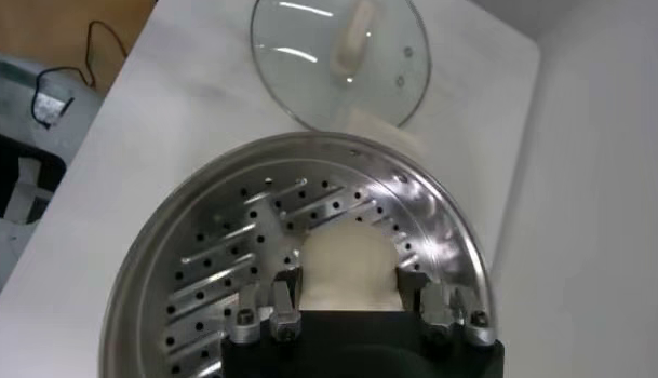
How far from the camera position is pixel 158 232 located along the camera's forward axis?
0.823 feet

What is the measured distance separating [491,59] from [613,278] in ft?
1.274

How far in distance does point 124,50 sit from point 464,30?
1.039 meters

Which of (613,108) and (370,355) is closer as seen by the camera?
(370,355)

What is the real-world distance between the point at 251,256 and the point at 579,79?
1.909ft

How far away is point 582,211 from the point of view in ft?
1.510

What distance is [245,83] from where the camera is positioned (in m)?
0.486

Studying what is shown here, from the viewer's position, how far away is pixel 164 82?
1.506ft

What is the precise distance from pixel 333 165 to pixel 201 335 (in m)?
0.184

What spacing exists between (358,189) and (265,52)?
0.278m

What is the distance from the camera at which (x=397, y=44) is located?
550mm

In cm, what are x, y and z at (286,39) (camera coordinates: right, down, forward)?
(-6.0, -21.4, 50.9)

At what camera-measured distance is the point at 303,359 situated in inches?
5.25

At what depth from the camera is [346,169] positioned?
326mm

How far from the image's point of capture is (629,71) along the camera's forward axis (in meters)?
0.482

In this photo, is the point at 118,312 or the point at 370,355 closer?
the point at 370,355

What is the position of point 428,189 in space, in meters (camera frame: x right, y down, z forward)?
(0.084, 0.001, 0.299)

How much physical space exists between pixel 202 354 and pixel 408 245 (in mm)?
203

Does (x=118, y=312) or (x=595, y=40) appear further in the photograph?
(x=595, y=40)

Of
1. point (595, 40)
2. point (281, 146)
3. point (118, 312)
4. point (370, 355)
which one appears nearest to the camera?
point (370, 355)

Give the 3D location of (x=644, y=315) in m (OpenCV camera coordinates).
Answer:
(0.320, 0.129, 0.350)

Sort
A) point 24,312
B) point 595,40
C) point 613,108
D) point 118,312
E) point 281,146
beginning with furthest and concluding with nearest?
point 595,40, point 613,108, point 24,312, point 281,146, point 118,312

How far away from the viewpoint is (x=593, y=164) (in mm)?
473
